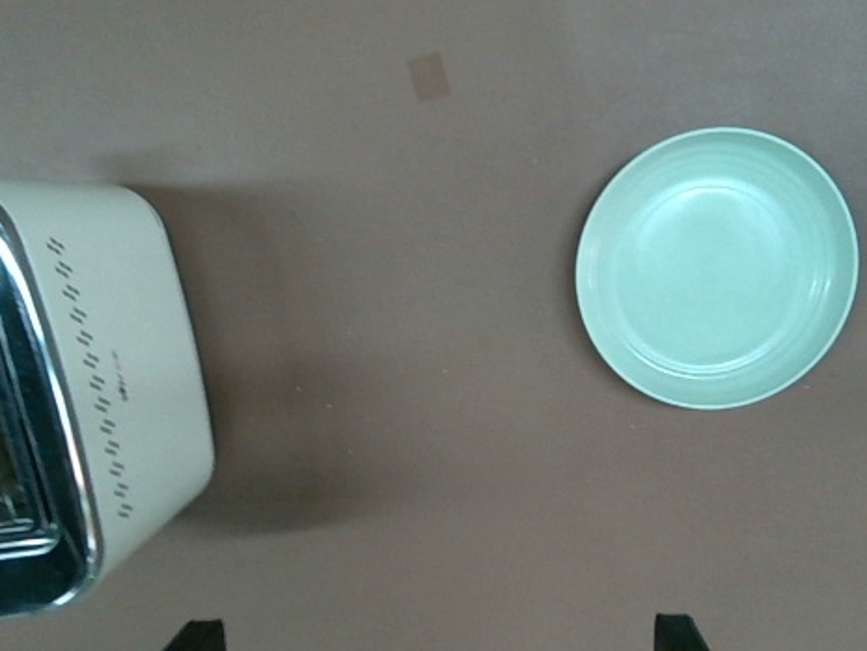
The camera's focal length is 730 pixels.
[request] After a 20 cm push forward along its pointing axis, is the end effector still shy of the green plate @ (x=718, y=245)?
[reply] yes
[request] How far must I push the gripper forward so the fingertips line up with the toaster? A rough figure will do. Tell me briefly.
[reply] Approximately 22 cm.
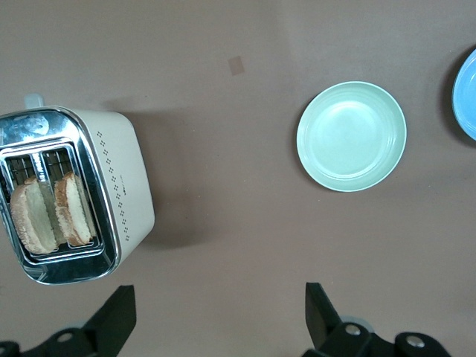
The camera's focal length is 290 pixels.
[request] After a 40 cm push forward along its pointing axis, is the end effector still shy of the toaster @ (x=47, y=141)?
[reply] no
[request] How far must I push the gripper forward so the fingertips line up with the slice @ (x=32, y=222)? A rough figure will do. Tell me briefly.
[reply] Approximately 20 cm.
